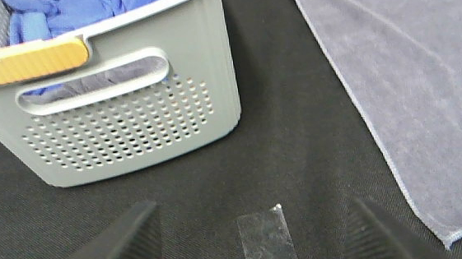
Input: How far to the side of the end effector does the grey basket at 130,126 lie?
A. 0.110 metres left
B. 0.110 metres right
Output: A
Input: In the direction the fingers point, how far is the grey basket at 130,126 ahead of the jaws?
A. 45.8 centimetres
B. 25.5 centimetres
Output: B
